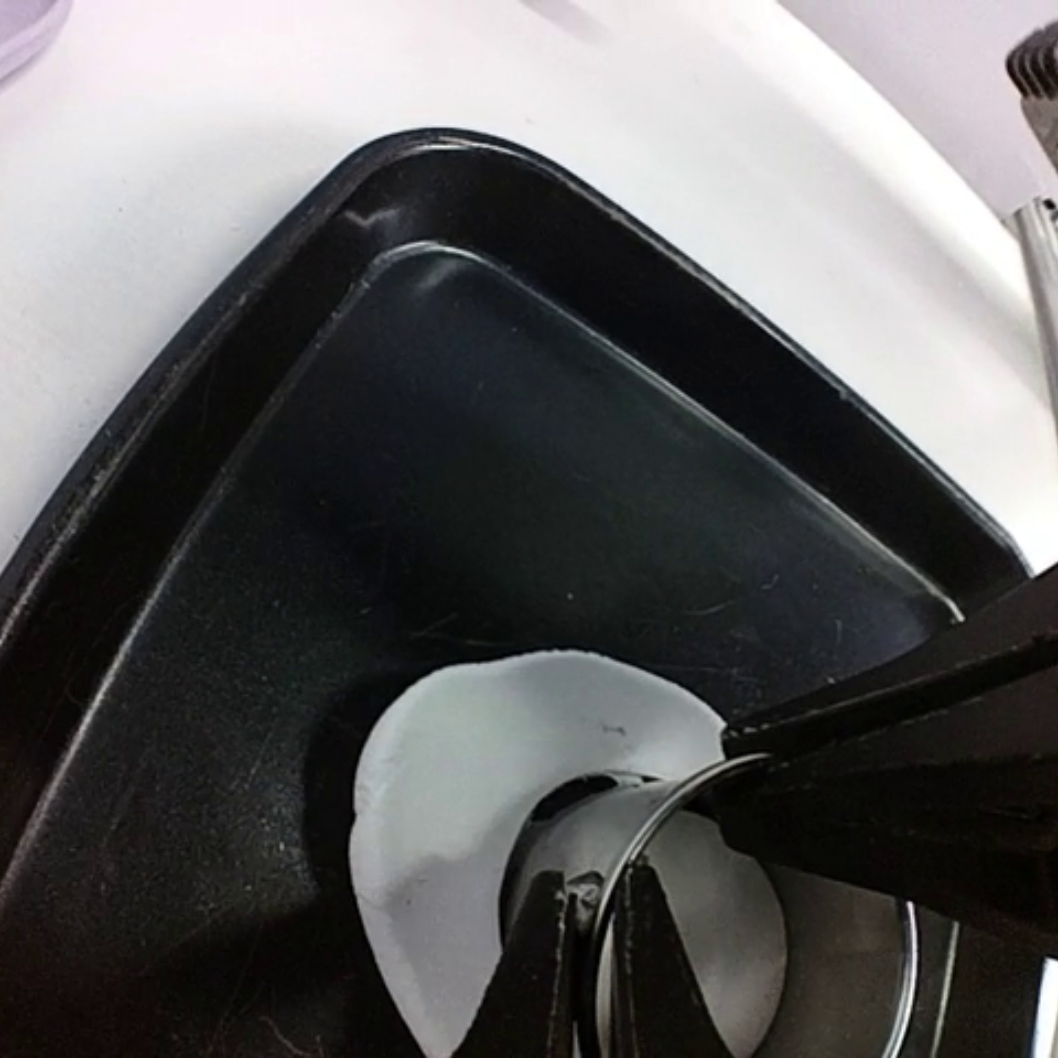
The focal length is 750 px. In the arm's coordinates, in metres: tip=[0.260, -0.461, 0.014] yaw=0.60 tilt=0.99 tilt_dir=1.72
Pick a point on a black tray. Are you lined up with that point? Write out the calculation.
Black tray: pixel (468, 424)
Spot straight below the gripper: (478, 885)
Error right in the image ≈ -0.002 m
Error up in the image ≈ 0.097 m
Image right, in the arm's axes = (cos(yaw), sin(yaw)) = (cos(0.60), sin(0.60)) = (0.825, 0.565)
Image up, in the arm's axes = (-sin(yaw), cos(yaw)) = (-0.565, 0.825)
Move = error right × image right + error up × image up = -0.002 × (0.825, 0.565) + 0.097 × (-0.565, 0.825) = (-0.056, 0.079) m
Target = tip + move = (0.260, -0.461) + (-0.056, 0.079) = (0.204, -0.382) m
Distance to move = √((-0.056)² + 0.079²) = 0.097 m
Lined up (within 0.02 m)? 0.097 ≥ 0.02, so no
